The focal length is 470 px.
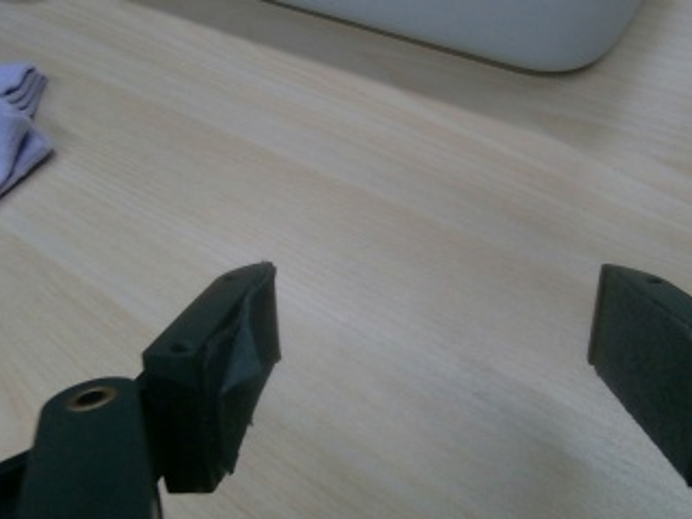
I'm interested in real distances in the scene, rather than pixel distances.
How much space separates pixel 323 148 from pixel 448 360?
101 millimetres

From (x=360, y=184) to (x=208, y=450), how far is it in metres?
0.127

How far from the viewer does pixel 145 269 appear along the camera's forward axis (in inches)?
6.90

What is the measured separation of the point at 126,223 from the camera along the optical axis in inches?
7.42

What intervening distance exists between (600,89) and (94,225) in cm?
21.0

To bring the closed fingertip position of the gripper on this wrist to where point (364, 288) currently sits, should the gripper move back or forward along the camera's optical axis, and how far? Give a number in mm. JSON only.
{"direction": "forward", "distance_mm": 45}

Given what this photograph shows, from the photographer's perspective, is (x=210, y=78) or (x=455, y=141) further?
(x=210, y=78)

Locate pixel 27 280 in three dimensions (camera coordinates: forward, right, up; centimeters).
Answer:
(18.2, -11.6, -0.7)

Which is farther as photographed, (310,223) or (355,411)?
(310,223)

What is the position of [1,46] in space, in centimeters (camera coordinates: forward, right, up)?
(27.2, -18.5, 11.5)

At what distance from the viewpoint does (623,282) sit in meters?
0.084

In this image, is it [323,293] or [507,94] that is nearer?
[323,293]

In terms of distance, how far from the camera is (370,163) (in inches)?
7.24

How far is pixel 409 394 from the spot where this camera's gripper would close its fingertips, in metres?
0.041

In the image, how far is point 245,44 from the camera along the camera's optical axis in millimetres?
239

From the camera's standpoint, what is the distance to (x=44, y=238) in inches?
7.54

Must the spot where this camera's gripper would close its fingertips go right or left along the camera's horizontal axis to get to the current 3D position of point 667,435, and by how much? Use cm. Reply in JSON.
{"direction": "right", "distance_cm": 3.3}

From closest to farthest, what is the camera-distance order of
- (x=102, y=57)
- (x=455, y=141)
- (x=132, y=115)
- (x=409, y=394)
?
(x=409, y=394) → (x=455, y=141) → (x=132, y=115) → (x=102, y=57)

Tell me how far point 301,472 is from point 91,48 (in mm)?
244

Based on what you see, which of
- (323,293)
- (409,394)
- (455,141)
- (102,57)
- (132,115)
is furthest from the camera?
(102,57)

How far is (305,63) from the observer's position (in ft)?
0.731

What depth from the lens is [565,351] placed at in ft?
0.437

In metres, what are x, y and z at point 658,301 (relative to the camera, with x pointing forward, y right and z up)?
(0.074, 0.053, -0.007)

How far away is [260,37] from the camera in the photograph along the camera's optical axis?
0.786ft

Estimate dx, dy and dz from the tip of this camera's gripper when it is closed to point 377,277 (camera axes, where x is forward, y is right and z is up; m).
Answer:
(0.046, -0.009, 0.000)

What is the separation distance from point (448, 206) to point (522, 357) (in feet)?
0.196

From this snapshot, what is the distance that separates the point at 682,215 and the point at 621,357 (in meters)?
0.095
